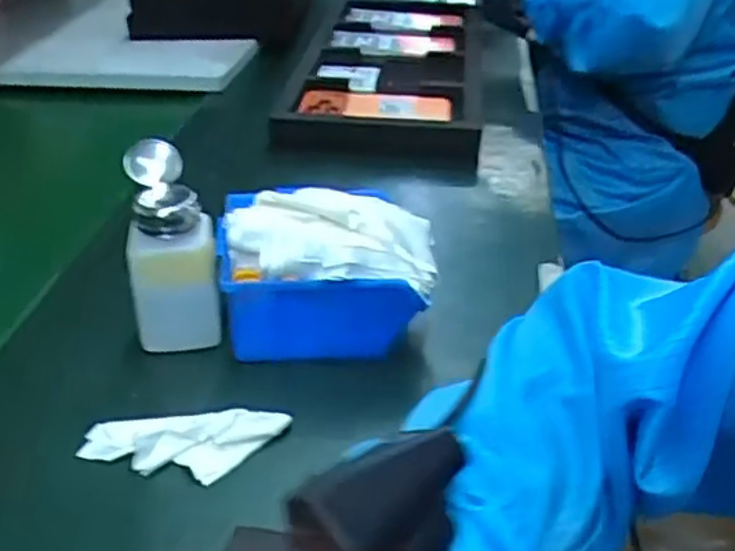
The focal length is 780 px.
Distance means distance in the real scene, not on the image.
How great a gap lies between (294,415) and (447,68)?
0.604 meters

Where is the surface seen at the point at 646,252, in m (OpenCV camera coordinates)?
(0.383, -0.031, 1.070)

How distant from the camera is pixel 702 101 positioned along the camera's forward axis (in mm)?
994

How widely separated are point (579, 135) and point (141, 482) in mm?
768

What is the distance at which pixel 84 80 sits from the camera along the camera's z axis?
35.01 inches

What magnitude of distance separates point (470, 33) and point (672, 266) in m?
0.441

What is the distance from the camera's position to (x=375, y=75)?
2.960 feet

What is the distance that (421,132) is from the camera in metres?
0.748

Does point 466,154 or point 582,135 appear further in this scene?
point 582,135

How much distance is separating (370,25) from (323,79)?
21.5 cm

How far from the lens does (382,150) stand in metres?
0.762

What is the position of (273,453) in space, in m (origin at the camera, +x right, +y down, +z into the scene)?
(-0.054, 0.102, 0.445)

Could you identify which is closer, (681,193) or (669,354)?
(669,354)

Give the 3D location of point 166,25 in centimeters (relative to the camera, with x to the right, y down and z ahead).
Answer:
(-25.2, -31.3, 97.3)

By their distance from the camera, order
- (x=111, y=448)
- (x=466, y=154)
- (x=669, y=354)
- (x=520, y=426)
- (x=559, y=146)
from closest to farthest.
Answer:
(x=669, y=354)
(x=520, y=426)
(x=111, y=448)
(x=466, y=154)
(x=559, y=146)

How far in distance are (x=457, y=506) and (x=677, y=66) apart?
32.67 inches

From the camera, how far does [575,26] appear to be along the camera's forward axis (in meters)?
0.878

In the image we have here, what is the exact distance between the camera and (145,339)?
1.669 feet

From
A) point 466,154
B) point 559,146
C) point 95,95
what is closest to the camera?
point 466,154

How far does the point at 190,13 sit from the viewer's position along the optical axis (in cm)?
96.5

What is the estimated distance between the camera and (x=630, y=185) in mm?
1047

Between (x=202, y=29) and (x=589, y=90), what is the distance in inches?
19.15

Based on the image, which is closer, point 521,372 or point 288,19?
point 521,372
